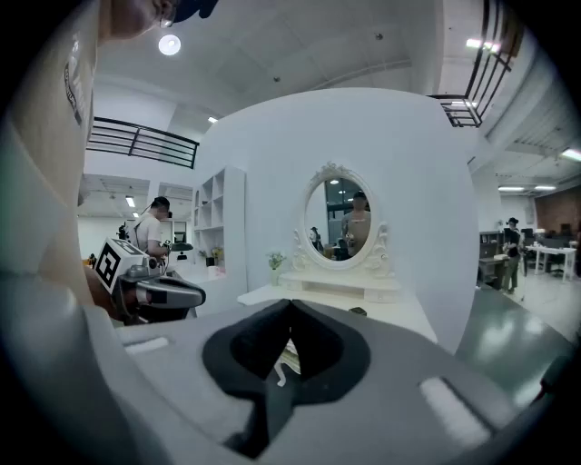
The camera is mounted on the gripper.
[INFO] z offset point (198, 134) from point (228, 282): 1.87 m
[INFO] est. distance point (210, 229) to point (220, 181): 0.58 m
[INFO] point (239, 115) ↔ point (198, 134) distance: 2.52 m
